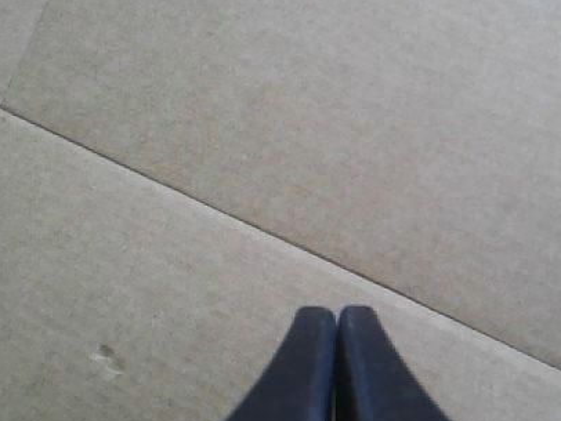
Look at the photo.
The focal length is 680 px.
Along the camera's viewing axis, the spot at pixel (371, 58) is 0.27 metres out.
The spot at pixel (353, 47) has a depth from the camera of 0.28 metres.
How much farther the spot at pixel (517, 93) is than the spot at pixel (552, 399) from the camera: 0.05 metres.
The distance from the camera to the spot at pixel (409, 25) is 0.28 metres.
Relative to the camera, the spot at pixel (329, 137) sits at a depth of 0.26 metres.
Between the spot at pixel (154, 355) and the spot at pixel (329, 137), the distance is 0.10 metres.
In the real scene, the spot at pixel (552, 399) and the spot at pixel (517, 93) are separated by 0.12 metres, point to point.
